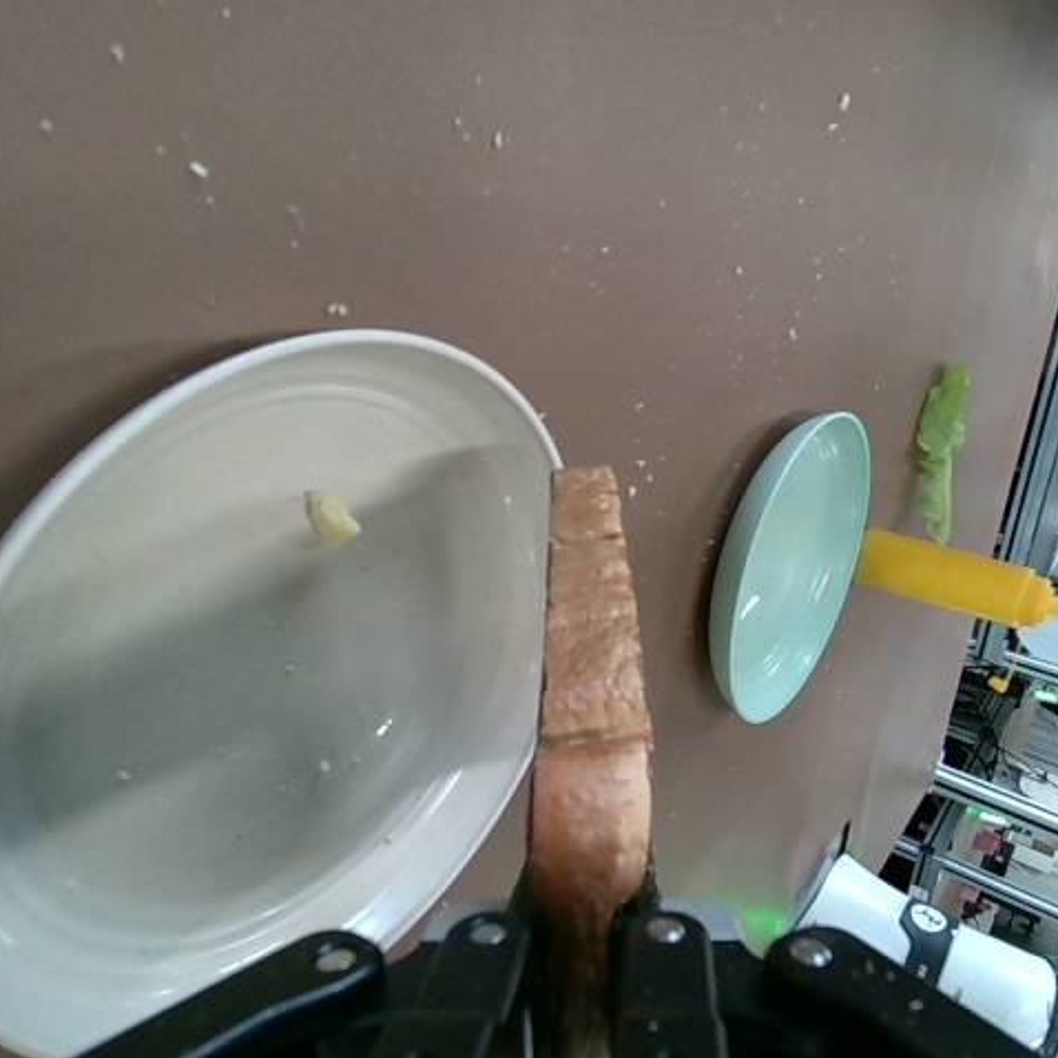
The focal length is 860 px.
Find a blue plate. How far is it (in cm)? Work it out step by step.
Location: (800, 521)
Endpoints: (737, 711), (836, 413)
Apparent span = √((836 − 737)² + (711 − 413)²) = 314 px
Physical span ≈ 19.1 cm
Distance from the camera = focal length × physical span / apparent span = 860 × 19.1 / 314 = 52.3 cm
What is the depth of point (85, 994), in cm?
20.2
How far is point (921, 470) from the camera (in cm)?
83.4
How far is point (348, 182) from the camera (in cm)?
22.2
